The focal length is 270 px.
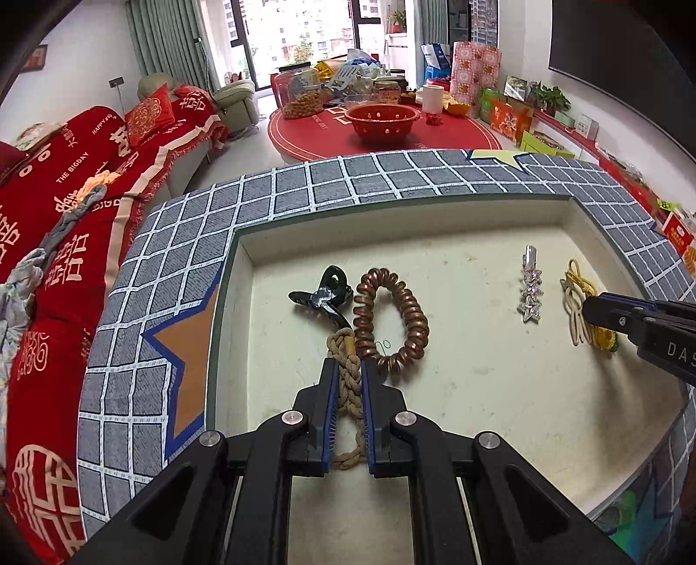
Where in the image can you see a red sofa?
(65, 183)

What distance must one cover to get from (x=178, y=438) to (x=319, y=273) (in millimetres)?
144

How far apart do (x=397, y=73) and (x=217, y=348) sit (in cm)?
139.4

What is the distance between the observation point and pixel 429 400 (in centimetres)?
12.4

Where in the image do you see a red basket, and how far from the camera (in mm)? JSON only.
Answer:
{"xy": [383, 122], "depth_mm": 484}

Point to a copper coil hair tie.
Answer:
(392, 317)

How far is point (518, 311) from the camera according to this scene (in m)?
0.147

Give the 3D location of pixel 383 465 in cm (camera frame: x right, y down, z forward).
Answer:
(0.9, 4.5, 6.2)

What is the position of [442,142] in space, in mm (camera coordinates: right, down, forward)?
(227, -388, 563)

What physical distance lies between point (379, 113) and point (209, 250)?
62.6cm

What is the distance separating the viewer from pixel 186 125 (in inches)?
45.26

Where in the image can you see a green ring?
[627,513]

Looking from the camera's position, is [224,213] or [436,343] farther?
[224,213]

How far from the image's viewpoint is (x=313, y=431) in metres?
0.073

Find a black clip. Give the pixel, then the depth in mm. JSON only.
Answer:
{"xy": [326, 296], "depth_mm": 146}

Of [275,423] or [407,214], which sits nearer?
[275,423]

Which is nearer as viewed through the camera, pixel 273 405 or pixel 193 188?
pixel 273 405

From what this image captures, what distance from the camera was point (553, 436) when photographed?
10.0 cm

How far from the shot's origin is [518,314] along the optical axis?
14.6 centimetres

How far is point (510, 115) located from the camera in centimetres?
143.8

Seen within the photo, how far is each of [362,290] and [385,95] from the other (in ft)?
3.073

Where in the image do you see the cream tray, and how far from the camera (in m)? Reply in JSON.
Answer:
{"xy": [435, 222], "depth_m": 0.182}

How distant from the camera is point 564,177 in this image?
0.256 meters
